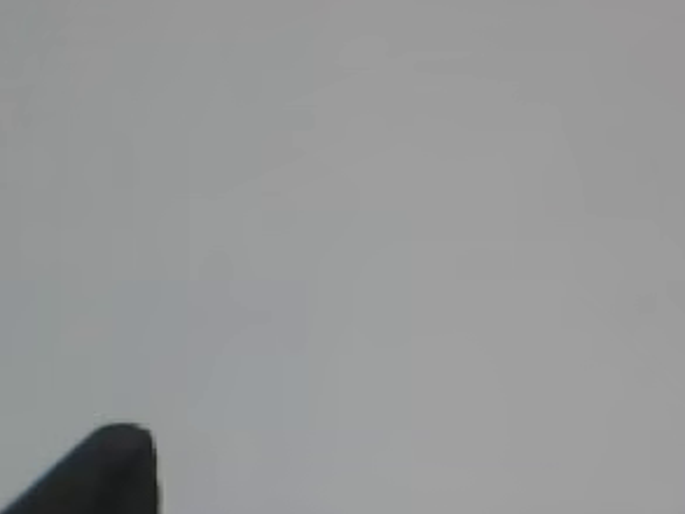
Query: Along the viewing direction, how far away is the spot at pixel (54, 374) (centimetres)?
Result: 65.8
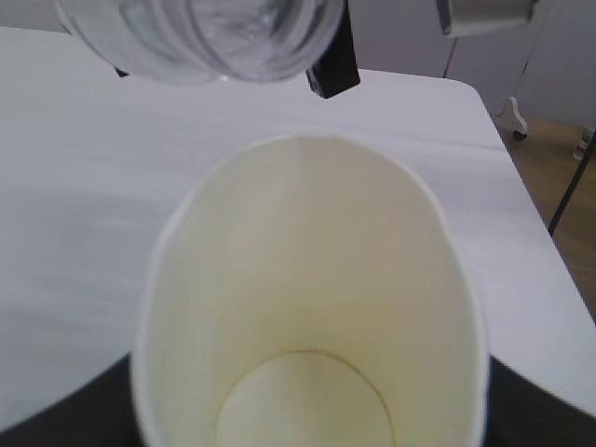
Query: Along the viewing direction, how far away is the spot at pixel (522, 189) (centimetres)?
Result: 35.9
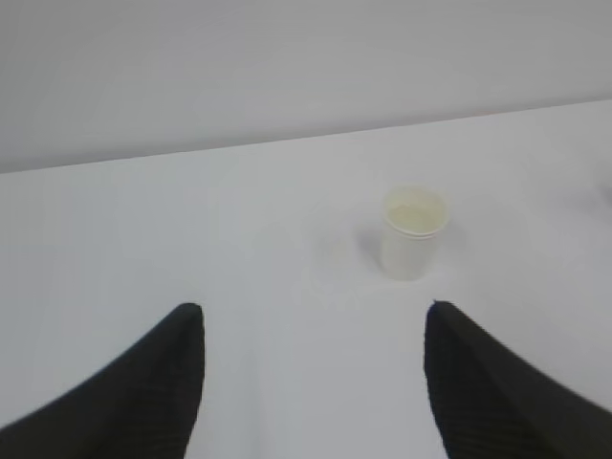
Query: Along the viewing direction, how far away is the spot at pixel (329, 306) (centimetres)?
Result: 48.8
